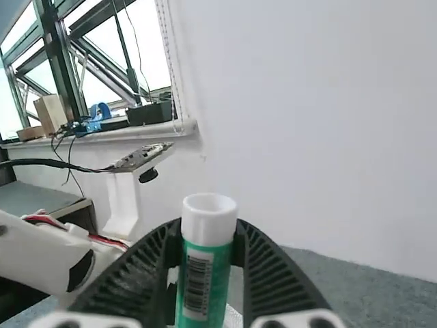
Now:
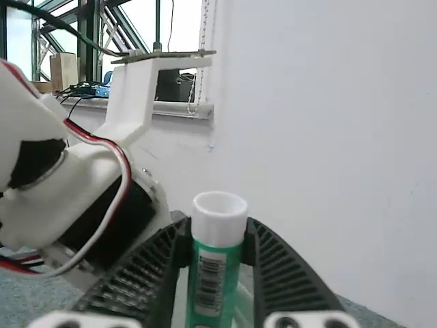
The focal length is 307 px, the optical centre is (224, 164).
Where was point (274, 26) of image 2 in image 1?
[229, 40]
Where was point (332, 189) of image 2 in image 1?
[316, 173]
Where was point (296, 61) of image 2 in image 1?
[257, 68]
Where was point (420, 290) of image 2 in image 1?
[408, 242]
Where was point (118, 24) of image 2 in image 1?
[87, 53]
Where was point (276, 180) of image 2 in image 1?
[267, 174]
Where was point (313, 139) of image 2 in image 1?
[289, 133]
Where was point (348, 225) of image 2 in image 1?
[337, 201]
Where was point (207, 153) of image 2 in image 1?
[202, 163]
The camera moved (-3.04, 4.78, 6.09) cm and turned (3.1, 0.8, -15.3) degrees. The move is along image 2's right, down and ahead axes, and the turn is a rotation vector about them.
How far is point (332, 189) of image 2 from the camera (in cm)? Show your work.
Same point in image 1: (316, 173)
Lens distortion: small
Corrected for the turn = (316, 173) rotated by (-3.1, -0.8, 15.3) degrees = (304, 213)
Shift in x = 304 - 332 = -28 px
Pixels from centre = 304 - 224 = 80 px
Depth = (focal length * move right - pixels from centre * move ahead) / shift = (307 * (-3.04) - 80 * 6.09) / (-28) = (-933.28 - 487.2) / (-28) = -1420.48 / (-28) = 50.7 cm
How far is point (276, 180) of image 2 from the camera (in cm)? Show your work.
Same point in image 1: (267, 174)
Lens distortion: small
Corrected for the turn = (267, 174) rotated by (-3.1, -0.8, 15.3) degrees = (256, 201)
Shift in y = 201 - 180 = 21 px
Pixels from centre = 201 - 164 = 37 px
Depth = (focal length * move down - pixels from centre * move ahead) / shift = (307 * 4.78 - 37 * 6.09) / 21 = (1467.46 - 225.33) / 21 = 1242.13 / 21 = 59.1 cm
